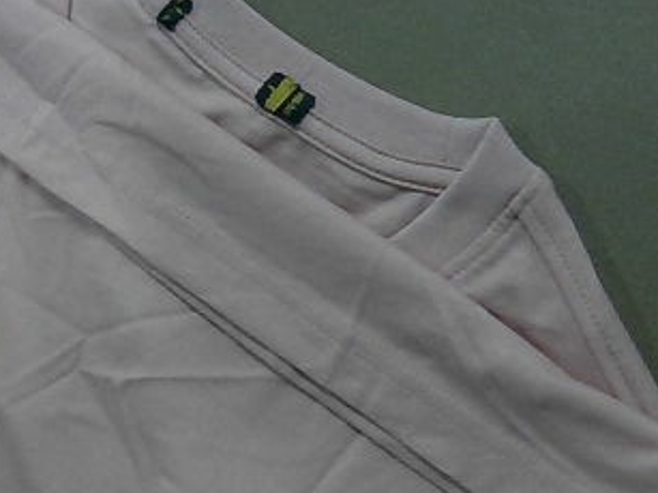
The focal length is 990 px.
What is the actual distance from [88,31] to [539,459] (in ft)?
0.640

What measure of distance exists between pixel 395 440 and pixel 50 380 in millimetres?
115

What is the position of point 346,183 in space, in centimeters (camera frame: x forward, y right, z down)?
(30.0, 0.5, -1.9)

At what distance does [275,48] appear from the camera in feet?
1.017

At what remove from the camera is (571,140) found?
0.286m

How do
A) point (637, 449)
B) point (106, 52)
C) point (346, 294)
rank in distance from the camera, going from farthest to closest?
point (106, 52)
point (346, 294)
point (637, 449)

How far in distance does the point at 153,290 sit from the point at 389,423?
0.281ft

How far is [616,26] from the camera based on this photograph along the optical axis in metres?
0.286

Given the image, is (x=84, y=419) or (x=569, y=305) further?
(x=84, y=419)

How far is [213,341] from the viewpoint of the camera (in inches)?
12.06

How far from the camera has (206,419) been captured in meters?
0.305

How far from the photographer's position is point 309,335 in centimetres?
29.8

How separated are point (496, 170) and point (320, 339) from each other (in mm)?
71

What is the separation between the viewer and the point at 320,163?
0.303m

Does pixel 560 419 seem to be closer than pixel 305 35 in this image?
Yes

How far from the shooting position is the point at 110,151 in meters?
0.319

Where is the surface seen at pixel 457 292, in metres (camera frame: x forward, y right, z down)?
(0.289, 0.037, 0.013)

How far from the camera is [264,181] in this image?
30.6 cm

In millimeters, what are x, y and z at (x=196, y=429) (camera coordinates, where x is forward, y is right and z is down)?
(306, -41, 57)

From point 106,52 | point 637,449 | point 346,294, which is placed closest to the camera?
point 637,449

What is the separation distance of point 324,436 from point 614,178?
111mm

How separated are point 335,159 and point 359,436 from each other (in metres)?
0.083

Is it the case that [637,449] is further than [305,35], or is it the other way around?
[305,35]
